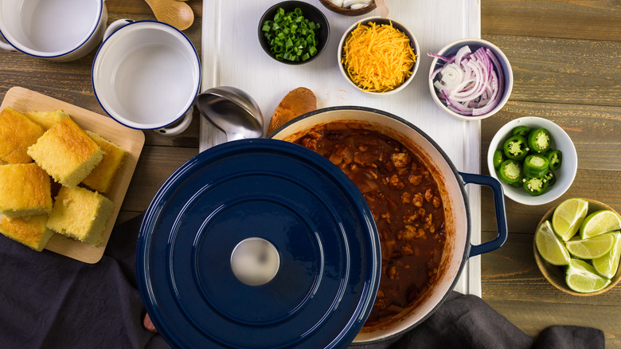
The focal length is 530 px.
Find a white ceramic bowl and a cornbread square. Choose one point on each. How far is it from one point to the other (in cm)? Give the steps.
White ceramic bowl: pixel (556, 143), depth ≈ 62.3 cm
Cornbread square: pixel (66, 152), depth ≈ 57.4 cm
Difference across the image ≈ 55.2 cm
Depth difference = 62.3 − 57.4 = 4.9 cm
Distance = √(difference across the image² + depth difference²) = √(55.2² + 4.9²) = 55.4 cm
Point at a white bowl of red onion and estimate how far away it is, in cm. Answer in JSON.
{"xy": [470, 79], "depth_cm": 60.5}
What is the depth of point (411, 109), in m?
0.63
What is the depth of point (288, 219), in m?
0.46
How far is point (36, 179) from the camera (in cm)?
58.9
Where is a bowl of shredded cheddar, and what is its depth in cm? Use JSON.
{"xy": [378, 56], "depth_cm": 58.0}
